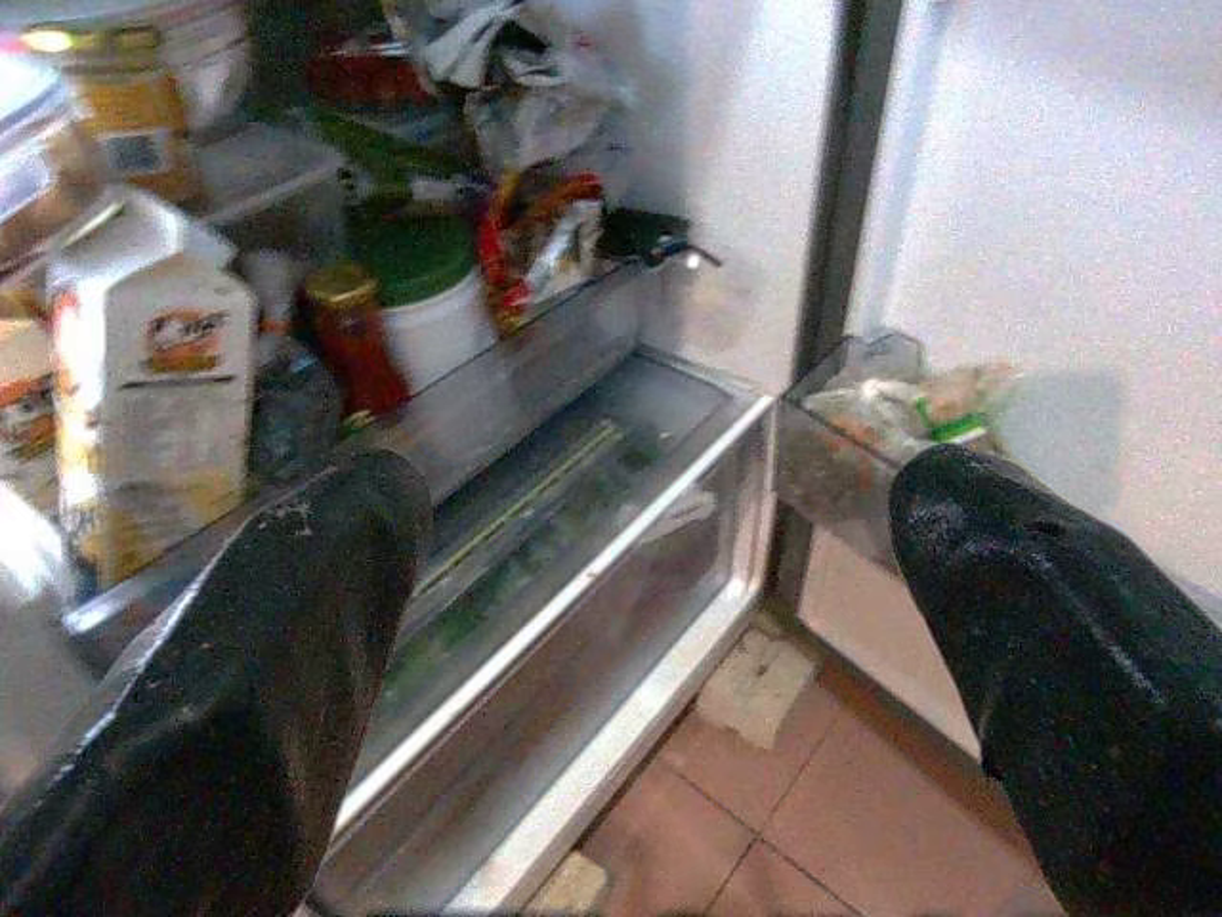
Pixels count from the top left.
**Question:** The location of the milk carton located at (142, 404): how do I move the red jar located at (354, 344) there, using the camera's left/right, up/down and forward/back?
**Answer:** left 0.07m; down 0.04m; back 0.09m

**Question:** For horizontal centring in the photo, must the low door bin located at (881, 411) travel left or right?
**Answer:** left

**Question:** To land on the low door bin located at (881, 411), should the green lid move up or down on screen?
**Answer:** down

